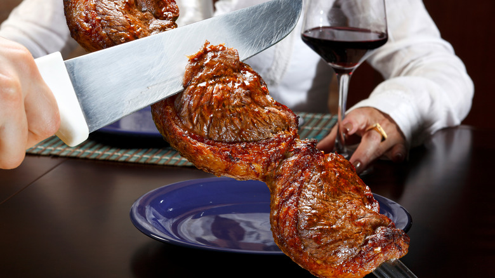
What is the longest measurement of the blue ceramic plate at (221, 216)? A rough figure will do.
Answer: It's about 0.26m long.
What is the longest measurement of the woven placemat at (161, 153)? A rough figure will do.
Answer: It's about 0.38m long.
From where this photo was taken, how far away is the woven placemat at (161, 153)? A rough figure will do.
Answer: It's roughly 0.95m from the lens.
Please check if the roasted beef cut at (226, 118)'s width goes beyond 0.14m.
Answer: no
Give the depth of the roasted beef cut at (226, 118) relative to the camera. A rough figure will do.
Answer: It's about 0.64m away.
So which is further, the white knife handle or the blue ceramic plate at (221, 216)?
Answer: It would be the blue ceramic plate.
